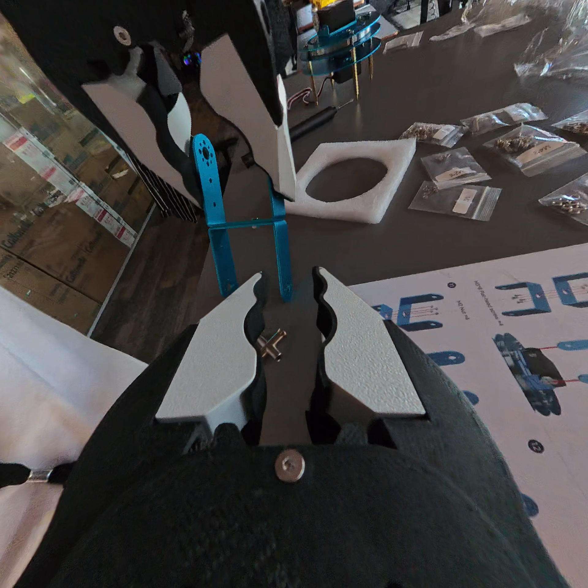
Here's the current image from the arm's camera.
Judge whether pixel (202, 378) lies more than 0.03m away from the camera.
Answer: yes
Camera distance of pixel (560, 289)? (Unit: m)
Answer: 0.149
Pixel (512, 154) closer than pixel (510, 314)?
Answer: no
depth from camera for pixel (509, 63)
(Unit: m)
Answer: 0.311
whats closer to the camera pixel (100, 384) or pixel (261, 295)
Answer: pixel (261, 295)
